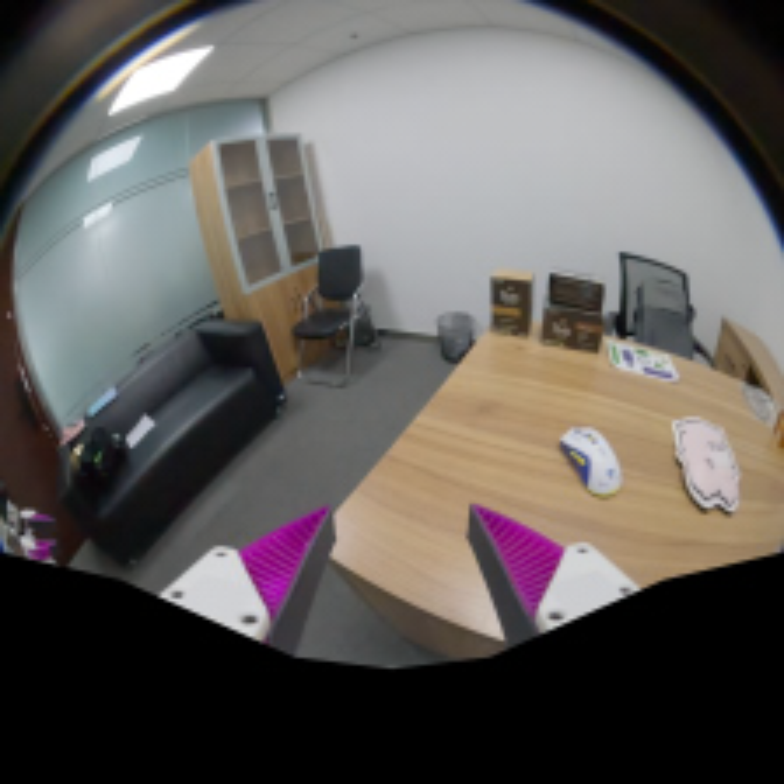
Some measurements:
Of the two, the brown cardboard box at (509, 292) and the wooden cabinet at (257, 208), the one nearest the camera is the brown cardboard box.
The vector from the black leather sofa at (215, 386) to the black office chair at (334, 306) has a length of 119.4 centimeters.
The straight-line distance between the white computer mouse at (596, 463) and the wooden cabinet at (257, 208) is 217.4 centimeters.
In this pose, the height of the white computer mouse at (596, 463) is 3.6 centimeters.
